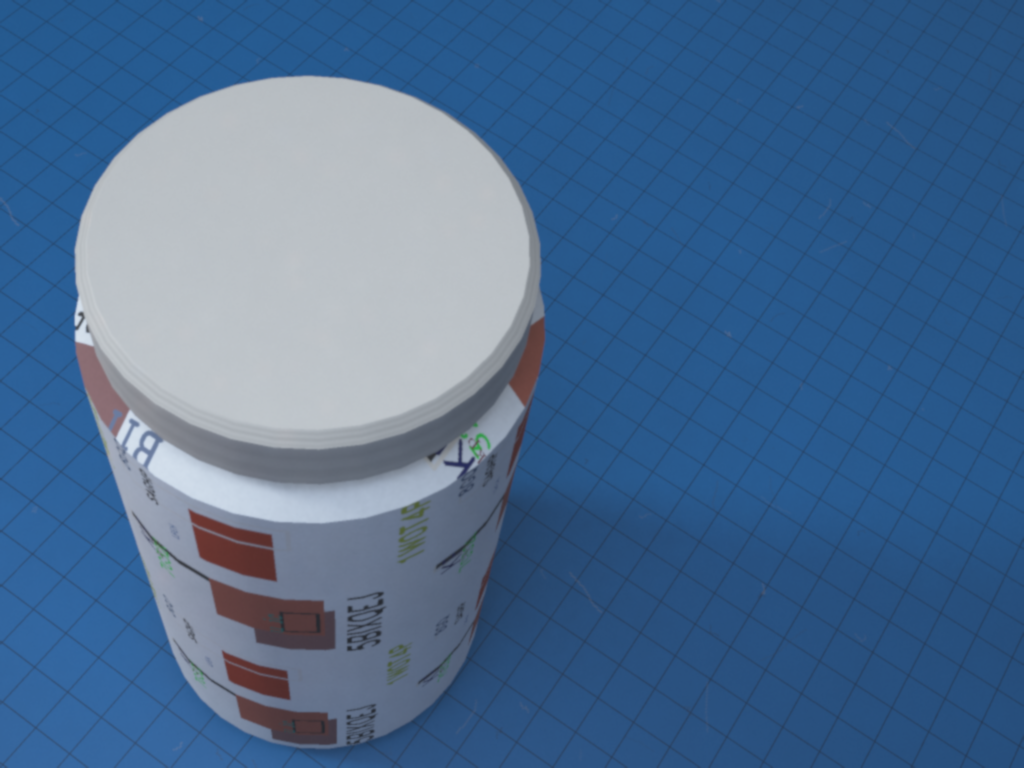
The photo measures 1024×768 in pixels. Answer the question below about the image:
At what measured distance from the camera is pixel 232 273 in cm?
19.4

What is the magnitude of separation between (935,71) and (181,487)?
1.120ft

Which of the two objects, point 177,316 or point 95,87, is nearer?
point 177,316

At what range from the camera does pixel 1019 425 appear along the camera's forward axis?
1.238 feet

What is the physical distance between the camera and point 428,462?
200 mm

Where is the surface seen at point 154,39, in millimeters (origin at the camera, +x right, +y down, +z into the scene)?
(-114, -110, 417)

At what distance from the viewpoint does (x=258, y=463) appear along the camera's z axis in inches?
7.37

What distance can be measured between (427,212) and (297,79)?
0.034 meters

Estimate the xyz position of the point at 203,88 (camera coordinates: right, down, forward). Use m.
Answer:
(-0.096, -0.092, 0.408)

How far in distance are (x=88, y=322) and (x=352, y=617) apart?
74 millimetres

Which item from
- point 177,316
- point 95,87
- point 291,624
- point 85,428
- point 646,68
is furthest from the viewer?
point 646,68

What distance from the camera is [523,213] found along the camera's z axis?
0.675 ft

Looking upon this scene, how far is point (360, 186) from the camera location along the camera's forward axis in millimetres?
205

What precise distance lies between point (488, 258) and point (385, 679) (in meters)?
0.108

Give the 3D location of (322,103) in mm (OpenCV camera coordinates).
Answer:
(-31, -46, 213)

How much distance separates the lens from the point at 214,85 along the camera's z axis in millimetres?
410

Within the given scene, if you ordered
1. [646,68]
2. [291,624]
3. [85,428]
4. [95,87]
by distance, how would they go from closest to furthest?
1. [291,624]
2. [85,428]
3. [95,87]
4. [646,68]

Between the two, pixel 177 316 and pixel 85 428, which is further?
pixel 85 428

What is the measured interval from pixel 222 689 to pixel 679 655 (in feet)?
0.379

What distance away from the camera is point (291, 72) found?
416 mm

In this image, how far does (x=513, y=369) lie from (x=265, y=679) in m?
0.099

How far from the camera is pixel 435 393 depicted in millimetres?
187
